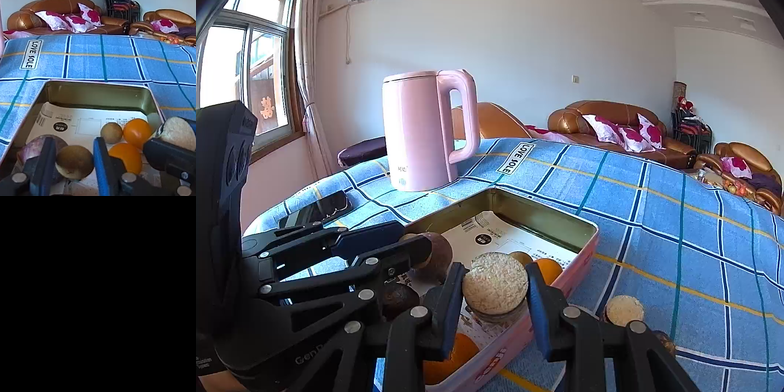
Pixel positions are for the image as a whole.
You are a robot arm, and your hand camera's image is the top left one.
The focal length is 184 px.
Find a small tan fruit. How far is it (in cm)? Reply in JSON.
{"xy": [111, 133], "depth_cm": 20.5}
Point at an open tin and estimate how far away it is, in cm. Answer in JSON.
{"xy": [97, 91], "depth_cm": 26.2}
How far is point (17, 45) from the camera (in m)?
0.41
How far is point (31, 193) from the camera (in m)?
0.07
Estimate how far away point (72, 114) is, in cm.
26.6
